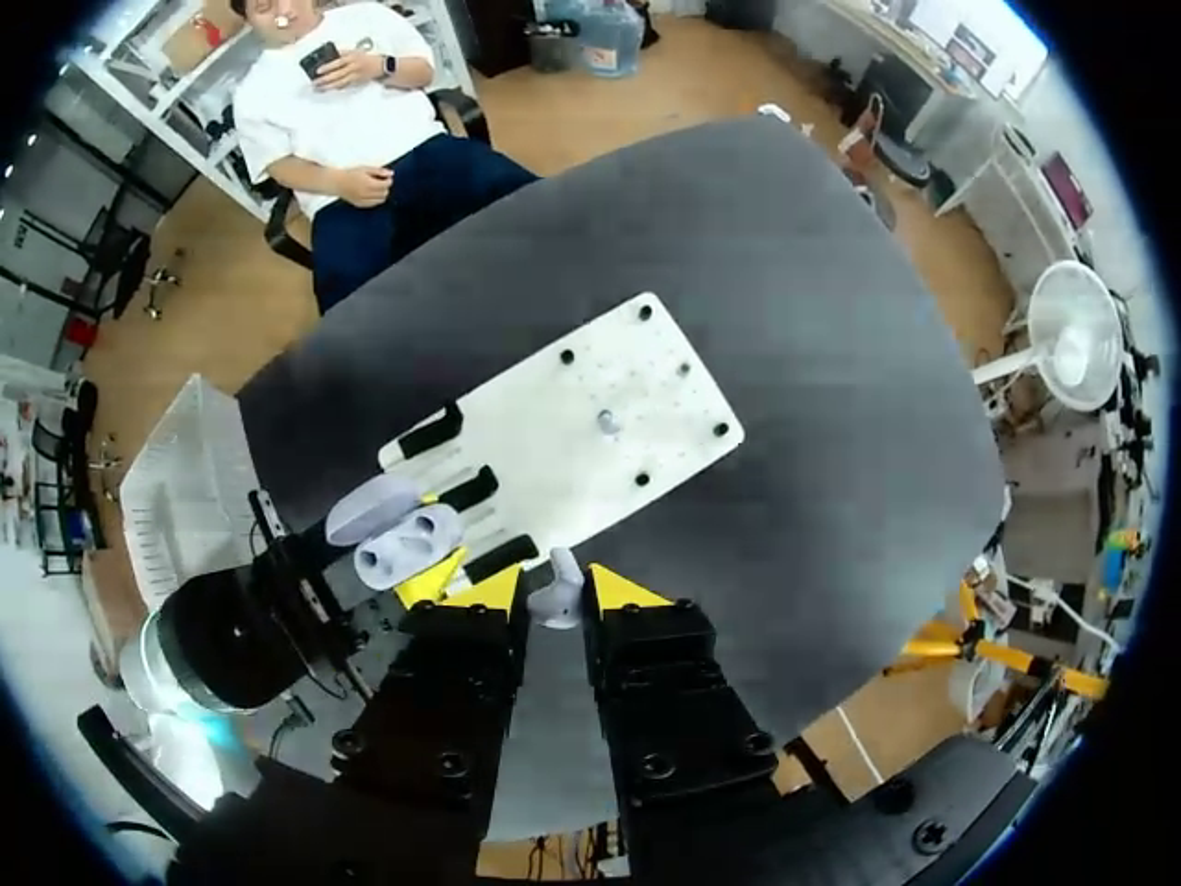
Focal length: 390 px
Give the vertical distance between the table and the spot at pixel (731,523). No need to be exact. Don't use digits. zero centimetres
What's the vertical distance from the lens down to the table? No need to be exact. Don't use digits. thirty-three centimetres
